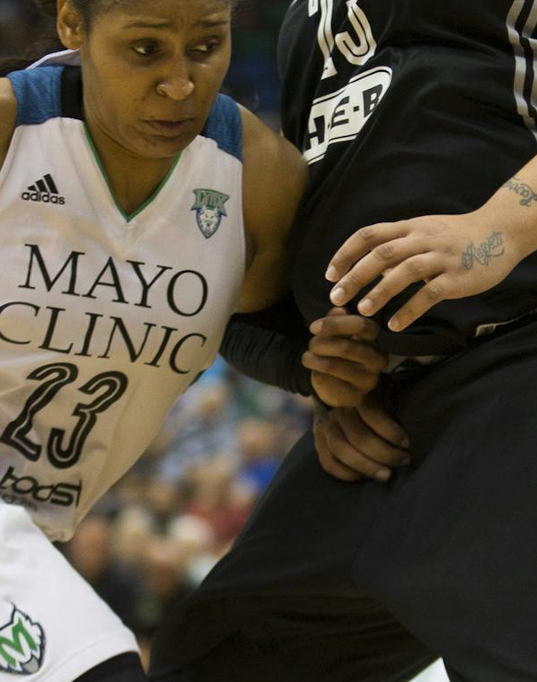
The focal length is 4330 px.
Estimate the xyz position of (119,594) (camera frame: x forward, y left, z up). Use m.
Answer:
(25.36, 0.87, -1.48)

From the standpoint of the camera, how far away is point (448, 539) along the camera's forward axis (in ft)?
16.7

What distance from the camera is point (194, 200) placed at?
218 inches

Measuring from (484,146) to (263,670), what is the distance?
94 centimetres

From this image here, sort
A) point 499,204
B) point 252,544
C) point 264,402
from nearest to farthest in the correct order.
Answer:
point 499,204, point 252,544, point 264,402

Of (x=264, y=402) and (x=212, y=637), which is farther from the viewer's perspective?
(x=264, y=402)

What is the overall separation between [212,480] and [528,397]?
2122 centimetres

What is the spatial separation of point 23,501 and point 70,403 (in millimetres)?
220

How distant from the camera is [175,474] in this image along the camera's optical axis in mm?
28518

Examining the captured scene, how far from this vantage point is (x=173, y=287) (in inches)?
217

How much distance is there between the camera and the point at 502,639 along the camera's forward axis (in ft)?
16.0

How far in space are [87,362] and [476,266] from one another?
829 mm

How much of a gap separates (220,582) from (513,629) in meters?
0.96

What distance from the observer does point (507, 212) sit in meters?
4.81

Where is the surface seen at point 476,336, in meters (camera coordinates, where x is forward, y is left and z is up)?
(5.31, -0.25, 0.01)

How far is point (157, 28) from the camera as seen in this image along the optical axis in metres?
5.26

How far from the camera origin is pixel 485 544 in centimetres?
500

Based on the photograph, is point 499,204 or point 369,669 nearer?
point 499,204

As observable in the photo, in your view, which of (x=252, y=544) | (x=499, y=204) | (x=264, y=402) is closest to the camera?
(x=499, y=204)

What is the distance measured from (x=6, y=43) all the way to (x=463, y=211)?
3256cm

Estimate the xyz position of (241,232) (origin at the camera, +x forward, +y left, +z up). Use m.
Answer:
(5.65, 0.04, 0.14)

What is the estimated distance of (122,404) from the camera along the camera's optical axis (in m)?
5.64

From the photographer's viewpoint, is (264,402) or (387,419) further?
(264,402)
